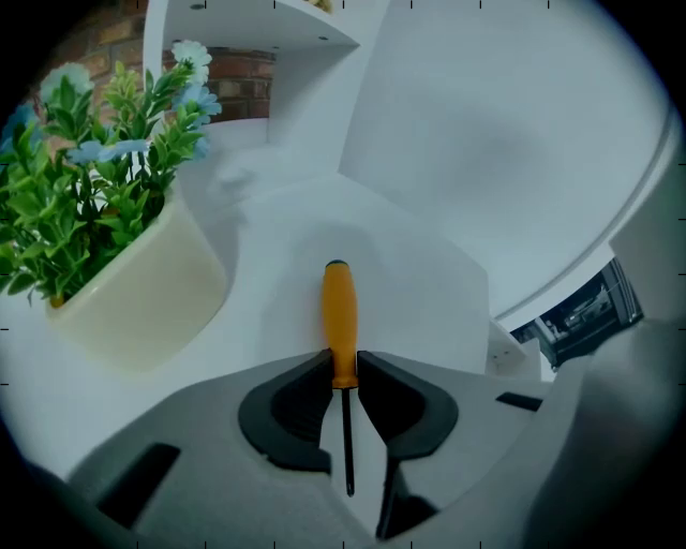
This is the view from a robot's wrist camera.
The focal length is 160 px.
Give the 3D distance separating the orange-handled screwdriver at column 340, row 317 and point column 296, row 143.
Straight-line distance, the orange-handled screwdriver at column 340, row 317 to point column 296, row 143: 0.361 metres.
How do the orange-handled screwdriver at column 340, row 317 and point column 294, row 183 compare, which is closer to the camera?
In the depth comparison of the orange-handled screwdriver at column 340, row 317 and point column 294, row 183, the closer one is the orange-handled screwdriver at column 340, row 317.
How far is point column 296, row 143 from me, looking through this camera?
Measured from the camera, point column 296, row 143 is 0.282 metres away.
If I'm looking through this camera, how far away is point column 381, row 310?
Looking through the camera, point column 381, row 310 is about 0.144 metres away.
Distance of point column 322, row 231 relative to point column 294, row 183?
Going straight from point column 294, row 183 to point column 322, row 231 covers 0.116 metres.
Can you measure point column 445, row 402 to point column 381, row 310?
Going straight from point column 445, row 402 to point column 381, row 310 covers 0.101 metres.
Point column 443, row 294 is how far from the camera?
The z-distance from the camera to point column 443, row 294 is 0.178 metres.
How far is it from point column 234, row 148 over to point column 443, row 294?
The 3D distance between point column 234, row 148 and point column 443, row 294 comes to 0.450 metres.
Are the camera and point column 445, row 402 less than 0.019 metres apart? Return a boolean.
False
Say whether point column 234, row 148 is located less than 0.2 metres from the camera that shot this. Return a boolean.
False
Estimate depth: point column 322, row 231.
The estimated depth of point column 322, row 231 from the camera is 0.185 metres.
